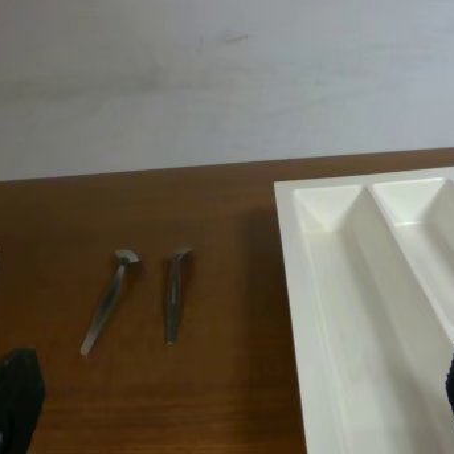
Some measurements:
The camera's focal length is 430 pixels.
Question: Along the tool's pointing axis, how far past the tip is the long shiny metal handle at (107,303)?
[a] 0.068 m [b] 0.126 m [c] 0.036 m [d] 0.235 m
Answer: [d] 0.235 m

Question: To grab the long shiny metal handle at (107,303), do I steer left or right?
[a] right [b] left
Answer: [b] left

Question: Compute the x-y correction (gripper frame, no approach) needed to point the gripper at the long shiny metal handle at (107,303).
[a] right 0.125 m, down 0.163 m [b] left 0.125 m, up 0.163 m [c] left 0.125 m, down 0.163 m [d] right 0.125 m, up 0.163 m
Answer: [c] left 0.125 m, down 0.163 m

